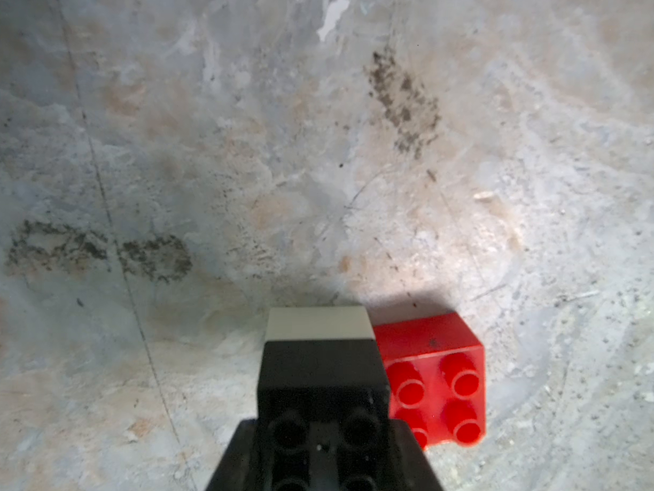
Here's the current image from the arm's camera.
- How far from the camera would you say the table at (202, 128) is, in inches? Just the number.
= 4.0
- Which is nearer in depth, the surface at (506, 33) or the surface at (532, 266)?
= surface at (506, 33)
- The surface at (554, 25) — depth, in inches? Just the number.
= 3.8
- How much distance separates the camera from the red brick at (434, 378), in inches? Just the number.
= 4.3
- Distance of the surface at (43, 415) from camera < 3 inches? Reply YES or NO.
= NO.
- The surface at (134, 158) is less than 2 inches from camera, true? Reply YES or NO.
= NO.
